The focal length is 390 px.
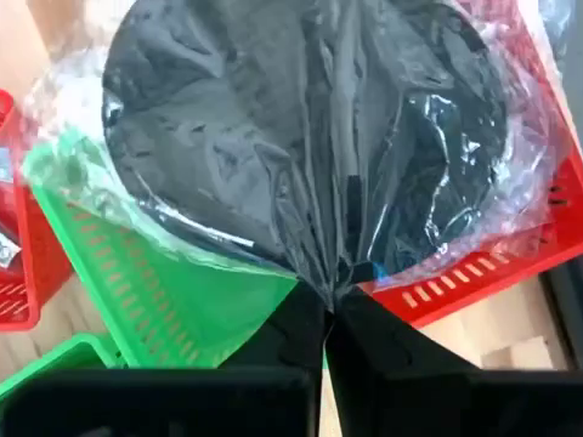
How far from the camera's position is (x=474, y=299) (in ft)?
0.612

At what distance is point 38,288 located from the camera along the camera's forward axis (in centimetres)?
18.6

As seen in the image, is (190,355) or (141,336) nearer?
(141,336)

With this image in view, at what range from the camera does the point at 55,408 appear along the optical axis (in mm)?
35

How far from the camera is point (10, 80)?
9.07 inches

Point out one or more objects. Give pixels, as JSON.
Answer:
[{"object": "clear packet", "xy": [310, 134]}]

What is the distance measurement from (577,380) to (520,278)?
171mm

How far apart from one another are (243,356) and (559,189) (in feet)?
0.625

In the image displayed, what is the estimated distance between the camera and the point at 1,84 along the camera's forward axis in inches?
9.08

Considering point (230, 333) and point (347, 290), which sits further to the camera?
point (230, 333)

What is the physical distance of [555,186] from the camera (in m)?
0.190

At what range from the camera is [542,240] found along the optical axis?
19.2 centimetres

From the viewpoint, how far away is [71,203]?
188 millimetres

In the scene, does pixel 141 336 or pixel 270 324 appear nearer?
pixel 270 324

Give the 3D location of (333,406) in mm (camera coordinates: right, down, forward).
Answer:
(26, 119, 248)

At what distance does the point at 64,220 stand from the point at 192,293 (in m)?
0.086

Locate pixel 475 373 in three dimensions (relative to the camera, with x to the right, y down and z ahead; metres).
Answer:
(0.017, 0.014, 0.036)

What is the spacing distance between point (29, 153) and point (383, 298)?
0.180 m
